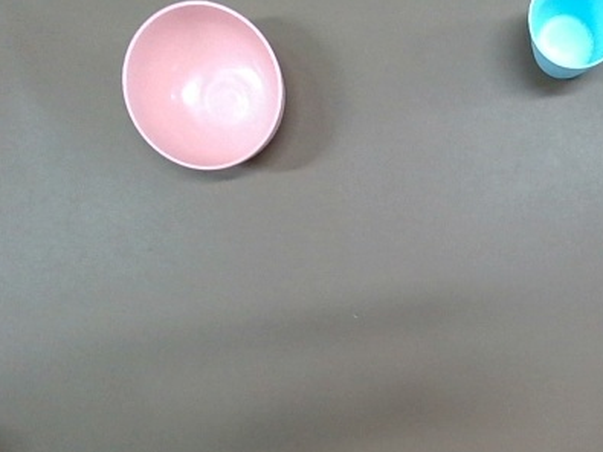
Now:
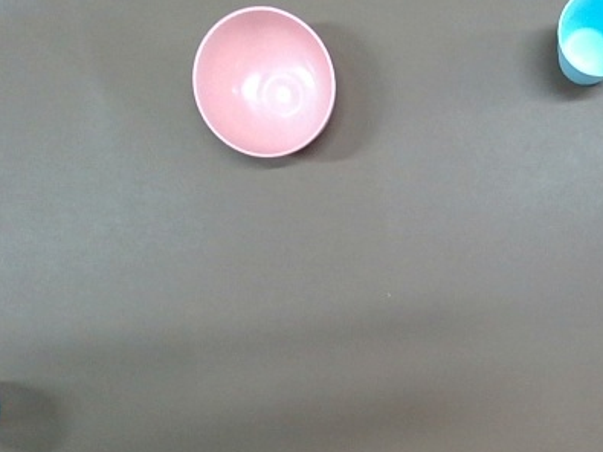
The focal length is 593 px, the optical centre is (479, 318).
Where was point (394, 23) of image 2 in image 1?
[349, 16]
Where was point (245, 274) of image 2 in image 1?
[196, 297]
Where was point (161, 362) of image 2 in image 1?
[109, 396]
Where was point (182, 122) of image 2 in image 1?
[119, 133]
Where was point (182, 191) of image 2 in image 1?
[123, 208]
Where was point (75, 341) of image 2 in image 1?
[14, 375]
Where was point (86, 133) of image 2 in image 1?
[13, 147]
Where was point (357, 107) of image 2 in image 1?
[312, 110]
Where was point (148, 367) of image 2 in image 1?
[96, 401]
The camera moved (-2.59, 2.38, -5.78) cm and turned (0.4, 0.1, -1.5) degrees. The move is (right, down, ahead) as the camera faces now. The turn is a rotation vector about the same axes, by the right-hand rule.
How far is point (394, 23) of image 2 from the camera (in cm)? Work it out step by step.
Match in image 1: (349, 16)
Lens distortion: small
Corrected for the turn = (349, 16) rotated by (-0.4, -0.1, 1.5) degrees = (356, 18)
Parallax in x = 356 - 394 = -38 px
Pixels from centre = 356 - 479 = -123 px
Depth = (focal length * move right - pixels from centre * move ahead) / parallax = (593 * (-2.59) - (-123) * (-5.78)) / (-38) = (-1535.87 - 710.94) / (-38) = -2246.81 / (-38) = 59.1 cm
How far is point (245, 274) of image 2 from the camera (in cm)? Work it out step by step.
Match in image 1: (196, 297)
Lens distortion: small
Corrected for the turn = (196, 297) rotated by (-0.4, -0.1, 1.5) degrees = (195, 294)
Parallax in x = 195 - 245 = -50 px
Pixels from centre = 195 - 479 = -284 px
Depth = (focal length * move right - pixels from centre * move ahead) / parallax = (593 * (-2.59) - (-284) * (-5.78)) / (-50) = (-1535.87 - 1641.52) / (-50) = -3177.39 / (-50) = 63.5 cm
